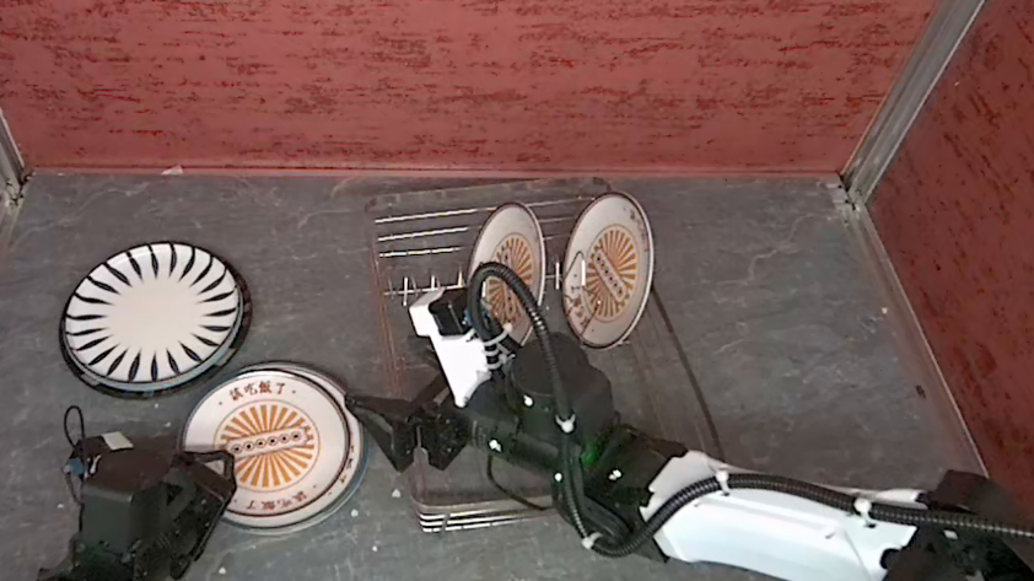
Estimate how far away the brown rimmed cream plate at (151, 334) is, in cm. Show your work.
Endpoints: (55, 334), (247, 334)
Actual size ~ 22.3 cm
Apparent size = 247 - 55 = 192 px
Focal length ~ 890 px
Depth = focal length * actual size / apparent size = 890 * 22.3 / 192 = 103.4 cm
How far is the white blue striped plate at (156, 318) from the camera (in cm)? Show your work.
Endpoints: (60, 318), (252, 318)
Actual size ~ 22.7 cm
Apparent size = 252 - 60 = 192 px
Depth = focal length * actual size / apparent size = 890 * 22.7 / 192 = 105.2 cm
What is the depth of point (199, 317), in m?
1.06
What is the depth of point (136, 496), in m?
0.68
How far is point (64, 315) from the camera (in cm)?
105.0
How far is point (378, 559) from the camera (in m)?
0.90
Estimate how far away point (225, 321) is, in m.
1.05
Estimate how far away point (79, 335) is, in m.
1.04
